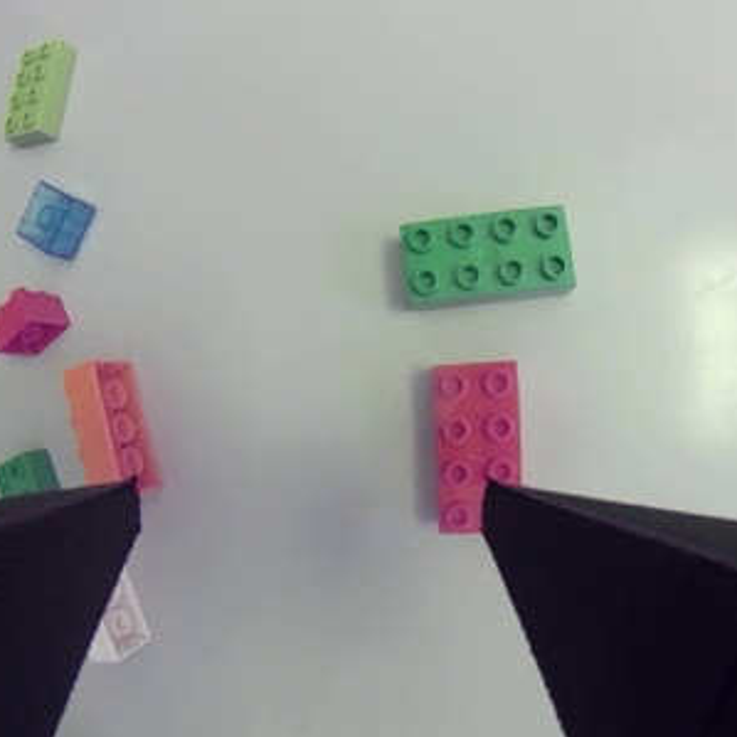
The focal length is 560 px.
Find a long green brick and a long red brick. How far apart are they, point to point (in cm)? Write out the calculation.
Long green brick: at (489, 257), depth ≈ 19.7 cm
Long red brick: at (476, 439), depth ≈ 19.4 cm
Gap in the image plane ≈ 6.6 cm
Depth gap = 19.7 - 19.4 = 0.3 cm
Total distance = sqrt(gap in the image plane^2 + depth gap^2) = sqrt(6.6^2 + 0.3^2) = 6.6 cm
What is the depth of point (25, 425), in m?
0.284
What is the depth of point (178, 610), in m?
0.250
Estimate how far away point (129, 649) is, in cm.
23.7
